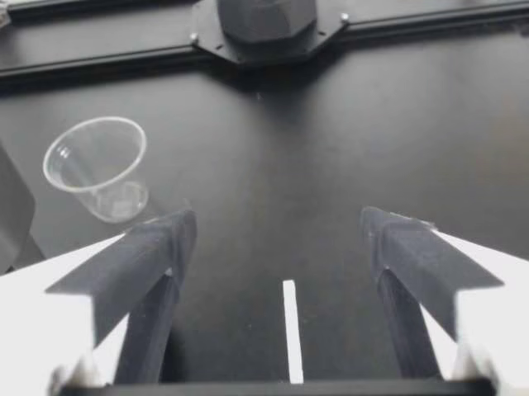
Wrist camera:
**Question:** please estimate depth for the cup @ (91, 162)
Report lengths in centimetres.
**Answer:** 52.3 centimetres

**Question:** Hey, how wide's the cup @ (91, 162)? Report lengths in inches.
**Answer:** 3.2 inches

